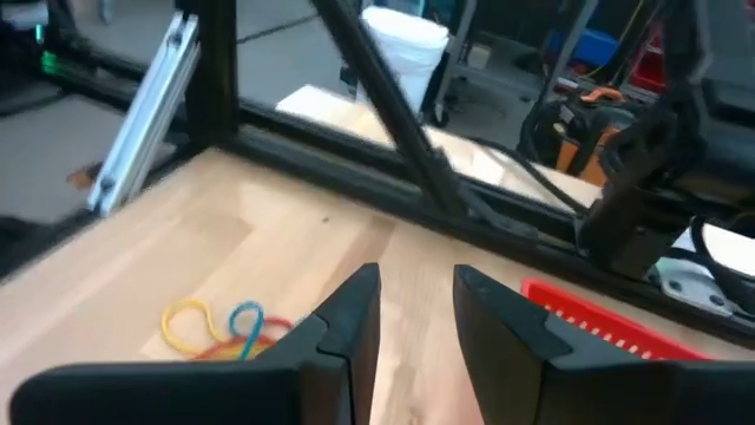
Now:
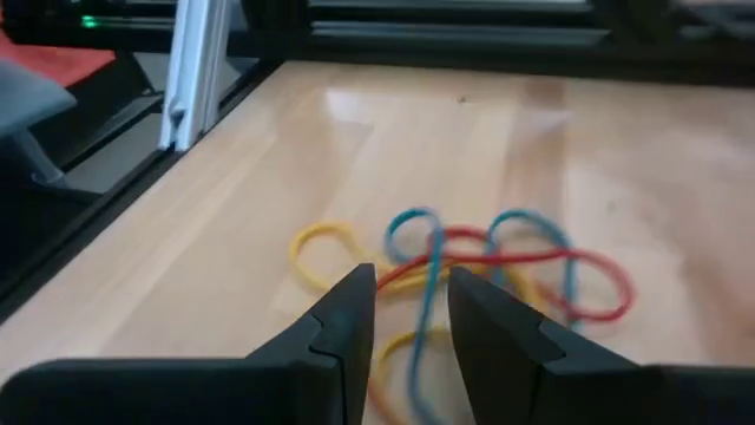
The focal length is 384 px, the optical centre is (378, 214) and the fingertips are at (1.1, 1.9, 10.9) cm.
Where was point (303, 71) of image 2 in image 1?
[220, 162]
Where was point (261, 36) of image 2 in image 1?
[196, 124]
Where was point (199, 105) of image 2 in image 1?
[130, 178]
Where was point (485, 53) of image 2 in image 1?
[353, 188]
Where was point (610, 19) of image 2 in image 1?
[421, 181]
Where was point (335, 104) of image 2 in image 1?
[234, 200]
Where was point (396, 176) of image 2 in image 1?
[254, 272]
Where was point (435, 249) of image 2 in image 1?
[255, 333]
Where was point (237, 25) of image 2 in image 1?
[180, 116]
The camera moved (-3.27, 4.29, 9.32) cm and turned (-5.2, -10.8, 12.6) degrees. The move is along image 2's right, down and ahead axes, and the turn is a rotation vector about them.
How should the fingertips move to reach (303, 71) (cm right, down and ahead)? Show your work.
Match in image 1: (220, 162)
Lens distortion: small
Corrected for the turn = (220, 162) rotated by (5.2, 10.8, -12.6) degrees = (287, 157)
Disparity in y = 157 - 71 = 86 px
Pixels from centre = 157 - 214 = -57 px
Depth = (focal length * move down - pixels from centre * move ahead) / disparity = (384 * 4.29 - (-57) * 9.32) / 86 = (1647.36 - (-531.24)) / 86 = 2178.6 / 86 = 25.3 cm
Right of the camera = (x - centre x) * depth / focal length = (303 - 378) * 25.3 / 384 = -4.9 cm
Down from the camera = (y - centre y) * depth / focal length = (71 - 214) * 25.3 / 384 = -9.4 cm
From the fingertips = (right, down, depth) - fingertips = (-4.9, -9.4, 25.3) - (1.1, 1.9, 10.9) = (-6.0, -11.3, 14.4) cm
Would the fingertips close on that exact spot? no
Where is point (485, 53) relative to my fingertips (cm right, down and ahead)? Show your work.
Match in image 1: (353, 188)
Lens distortion: small
Corrected for the turn = (353, 188) rotated by (5.2, 10.8, -12.6) degrees = (416, 151)
Disparity in y = 151 - 53 = 98 px
Pixels from centre = 151 - 214 = -63 px
Depth = (focal length * move down - pixels from centre * move ahead) / disparity = (384 * 4.29 - (-63) * 9.32) / 98 = (1647.36 - (-587.16)) / 98 = 2234.52 / 98 = 22.8 cm
Right of the camera = (x - centre x) * depth / focal length = (485 - 378) * 22.8 / 384 = 6.4 cm
Down from the camera = (y - centre y) * depth / focal length = (53 - 214) * 22.8 / 384 = -9.6 cm
From the fingertips = (right, down, depth) - fingertips = (6.4, -9.6, 22.8) - (1.1, 1.9, 10.9) = (5.3, -11.5, 11.9) cm
Would the fingertips close on that exact spot? no
